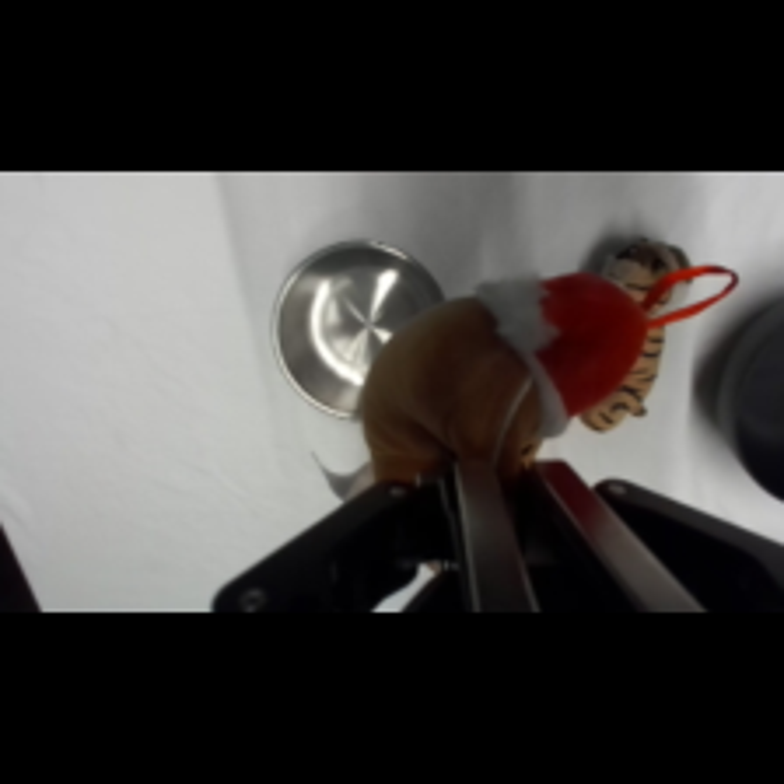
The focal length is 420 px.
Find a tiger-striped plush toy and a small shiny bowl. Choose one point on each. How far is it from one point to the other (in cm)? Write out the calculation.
Tiger-striped plush toy: pixel (638, 267), depth ≈ 28.1 cm
Small shiny bowl: pixel (337, 313), depth ≈ 34.8 cm
Difference across the image ≈ 20.9 cm
Depth difference = 34.8 − 28.1 = 6.7 cm
Straight-line distance = √(difference across the image² + depth difference²) = √(20.9² + 6.7²) = 21.9 cm
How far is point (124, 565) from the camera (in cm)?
45.4
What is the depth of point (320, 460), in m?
0.399
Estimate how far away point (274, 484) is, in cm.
41.0
